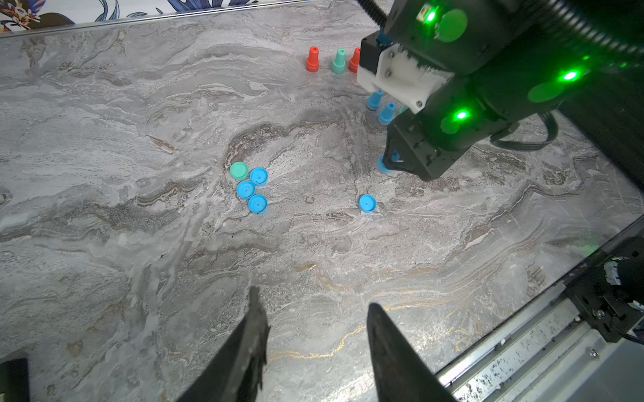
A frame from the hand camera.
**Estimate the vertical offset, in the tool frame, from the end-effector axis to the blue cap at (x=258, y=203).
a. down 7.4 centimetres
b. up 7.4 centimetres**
a

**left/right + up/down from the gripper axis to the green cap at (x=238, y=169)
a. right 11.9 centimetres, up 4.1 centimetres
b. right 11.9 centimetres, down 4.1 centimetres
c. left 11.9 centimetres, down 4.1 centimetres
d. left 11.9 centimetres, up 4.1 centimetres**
c

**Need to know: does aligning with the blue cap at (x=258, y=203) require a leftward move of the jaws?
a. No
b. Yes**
b

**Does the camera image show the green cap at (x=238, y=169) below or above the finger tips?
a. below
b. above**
b

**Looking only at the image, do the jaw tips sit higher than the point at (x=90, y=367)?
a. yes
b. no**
a

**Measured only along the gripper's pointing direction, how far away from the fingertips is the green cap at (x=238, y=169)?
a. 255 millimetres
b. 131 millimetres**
a

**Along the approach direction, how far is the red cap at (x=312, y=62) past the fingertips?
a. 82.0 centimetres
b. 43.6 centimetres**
b

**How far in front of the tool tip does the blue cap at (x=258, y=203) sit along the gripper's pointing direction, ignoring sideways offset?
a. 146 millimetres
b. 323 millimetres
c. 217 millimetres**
c

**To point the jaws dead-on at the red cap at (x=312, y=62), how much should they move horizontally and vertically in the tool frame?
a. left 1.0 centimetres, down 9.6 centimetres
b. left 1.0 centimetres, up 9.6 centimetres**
b

